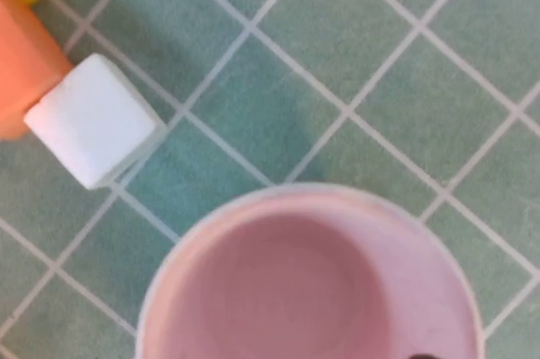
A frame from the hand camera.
which way does the white block at pixel <95, 121> need to move to get to the pink cup? left or right?
A: right B: left
-> A
Is a finger opening of 2 cm too small for the white block at pixel <95, 121>?
A: Yes B: No
-> A
Picture-wise, is the pink cup up or down from the white block at pixel <95, 121>?
A: up B: down
-> B
